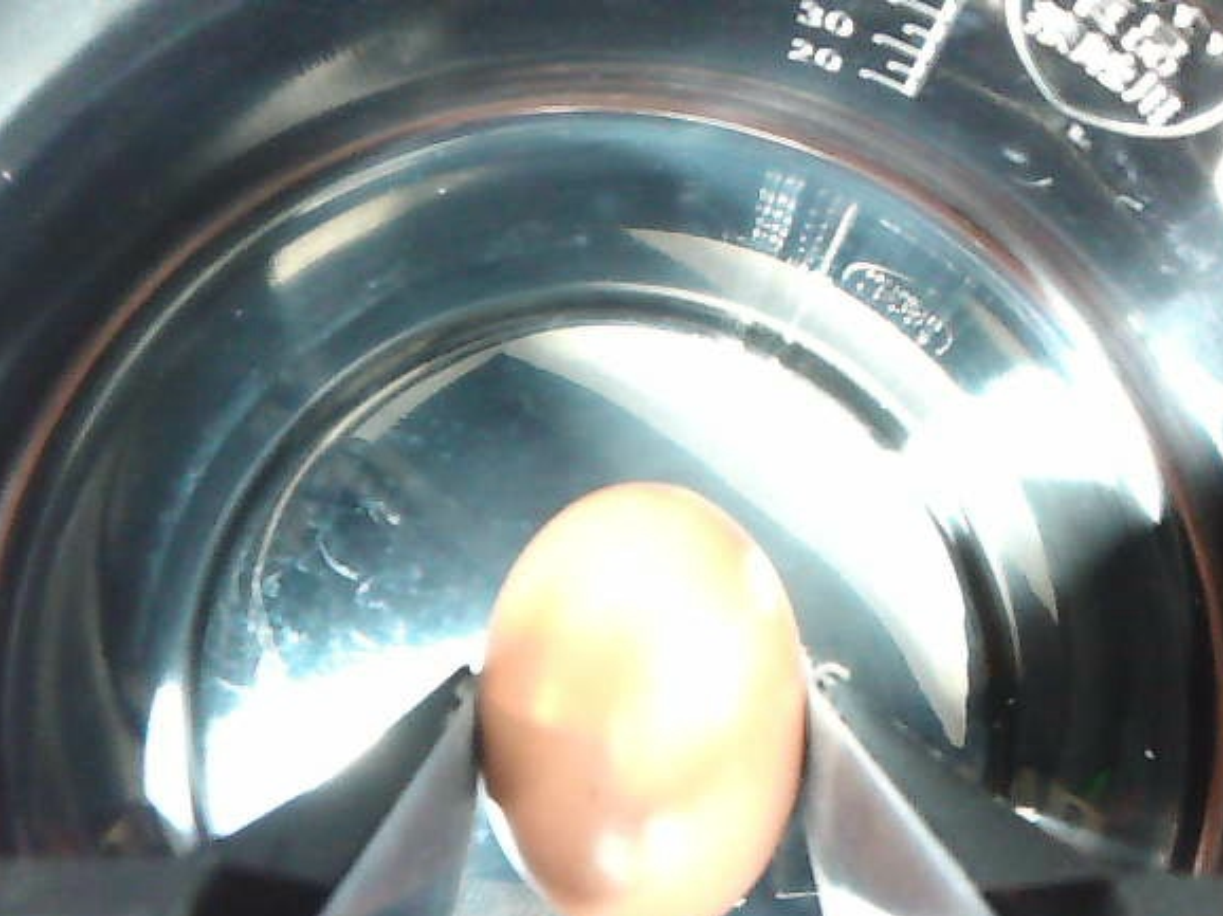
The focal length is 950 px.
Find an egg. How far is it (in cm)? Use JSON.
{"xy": [644, 692], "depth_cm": 10.9}
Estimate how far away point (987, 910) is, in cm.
8.4
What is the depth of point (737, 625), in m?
0.12
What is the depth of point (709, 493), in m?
0.17
